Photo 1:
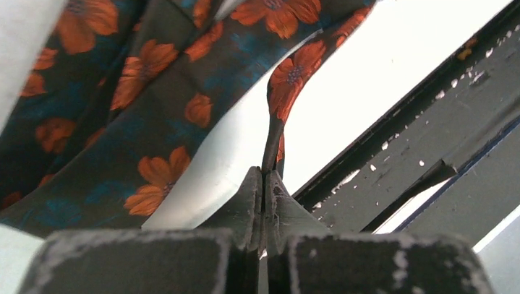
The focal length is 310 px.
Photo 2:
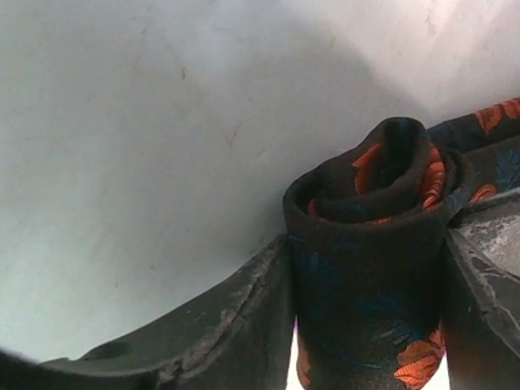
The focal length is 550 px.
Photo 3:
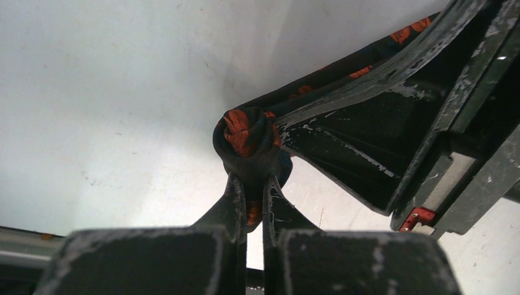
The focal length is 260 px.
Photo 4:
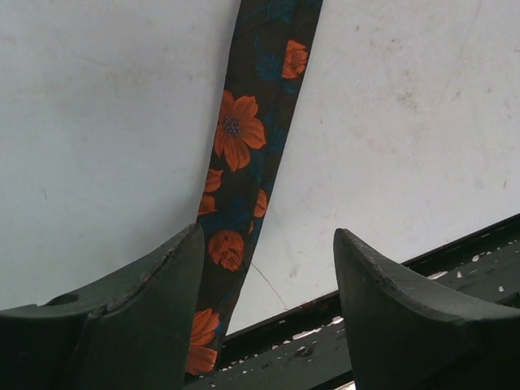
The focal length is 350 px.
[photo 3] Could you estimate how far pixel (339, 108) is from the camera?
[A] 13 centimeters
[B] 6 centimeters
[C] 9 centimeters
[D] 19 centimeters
A
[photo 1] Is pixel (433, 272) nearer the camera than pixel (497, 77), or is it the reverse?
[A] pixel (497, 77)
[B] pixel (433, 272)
B
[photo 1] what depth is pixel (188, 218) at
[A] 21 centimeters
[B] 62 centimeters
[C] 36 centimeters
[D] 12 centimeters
A
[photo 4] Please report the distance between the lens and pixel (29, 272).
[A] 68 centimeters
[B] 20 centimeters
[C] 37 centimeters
B
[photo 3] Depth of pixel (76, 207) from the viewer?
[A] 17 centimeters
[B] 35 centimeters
A
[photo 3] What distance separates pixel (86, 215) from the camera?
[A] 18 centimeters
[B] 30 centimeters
A
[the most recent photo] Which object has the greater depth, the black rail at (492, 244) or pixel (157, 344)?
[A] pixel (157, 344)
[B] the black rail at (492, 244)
B
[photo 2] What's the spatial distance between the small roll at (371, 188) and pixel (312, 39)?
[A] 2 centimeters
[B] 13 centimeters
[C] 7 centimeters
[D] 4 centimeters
D
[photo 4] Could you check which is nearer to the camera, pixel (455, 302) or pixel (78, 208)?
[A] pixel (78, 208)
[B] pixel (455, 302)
B
